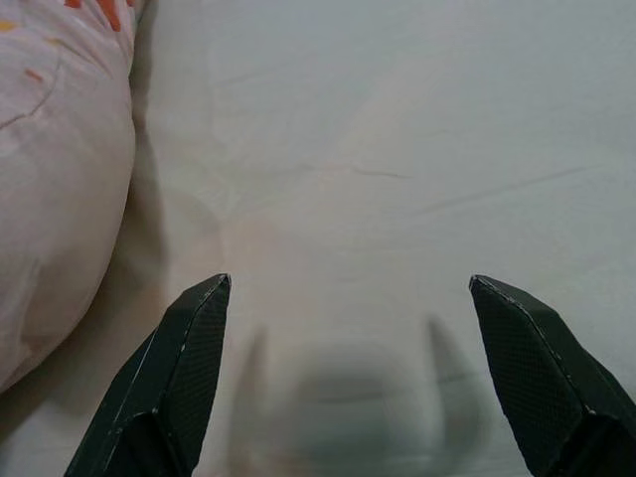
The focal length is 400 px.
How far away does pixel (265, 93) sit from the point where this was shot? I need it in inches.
I'd estimate 10.6 inches.
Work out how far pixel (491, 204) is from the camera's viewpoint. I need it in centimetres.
Roughly 18.4 centimetres from the viewpoint.
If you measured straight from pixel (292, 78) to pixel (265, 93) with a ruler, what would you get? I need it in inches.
0.8 inches or so.
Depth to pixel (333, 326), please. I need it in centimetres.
Approximately 17.0 centimetres.
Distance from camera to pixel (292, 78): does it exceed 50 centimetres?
no
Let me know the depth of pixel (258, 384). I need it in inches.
The depth is 6.5 inches.
